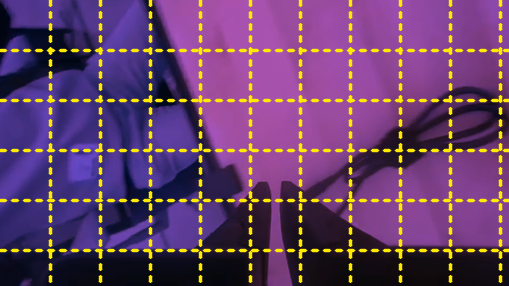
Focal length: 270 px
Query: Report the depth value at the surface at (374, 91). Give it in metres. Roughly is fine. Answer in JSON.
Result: {"answer_m": 0.15}
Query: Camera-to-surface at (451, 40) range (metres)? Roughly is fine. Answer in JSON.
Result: {"answer_m": 0.13}
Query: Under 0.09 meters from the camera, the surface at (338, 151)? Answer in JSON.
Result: {"answer": false}
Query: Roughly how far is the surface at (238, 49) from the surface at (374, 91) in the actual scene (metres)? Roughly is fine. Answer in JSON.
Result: {"answer_m": 0.10}
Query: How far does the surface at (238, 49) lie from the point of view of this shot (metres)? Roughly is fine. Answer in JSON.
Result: {"answer_m": 0.20}
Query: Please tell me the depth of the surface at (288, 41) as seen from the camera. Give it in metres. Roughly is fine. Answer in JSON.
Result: {"answer_m": 0.18}
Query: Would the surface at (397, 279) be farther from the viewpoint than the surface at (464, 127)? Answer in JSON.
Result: {"answer": false}
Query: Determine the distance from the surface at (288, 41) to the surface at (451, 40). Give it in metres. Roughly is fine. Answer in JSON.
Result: {"answer_m": 0.09}
